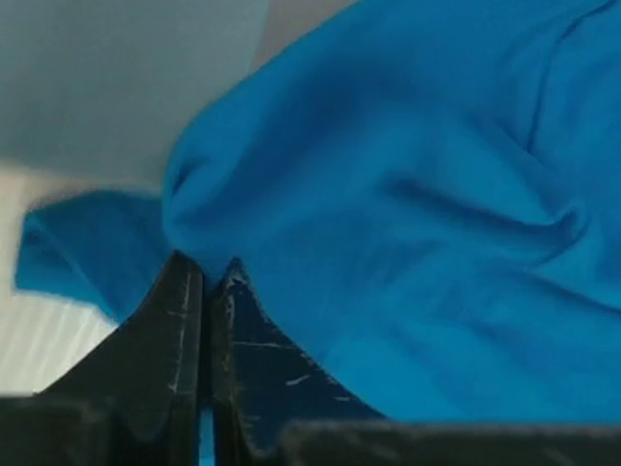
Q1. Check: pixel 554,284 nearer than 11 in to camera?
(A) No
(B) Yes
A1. B

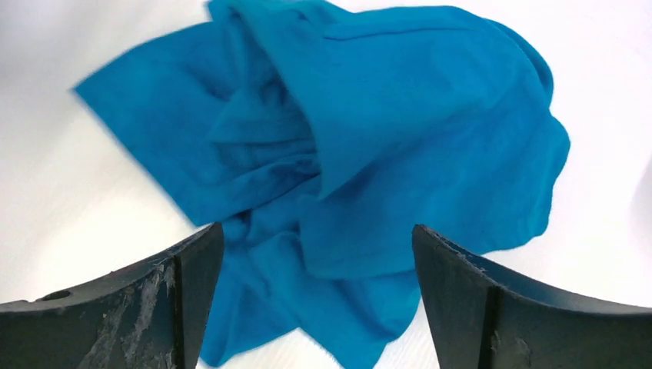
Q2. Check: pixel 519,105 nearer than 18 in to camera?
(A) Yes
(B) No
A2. A

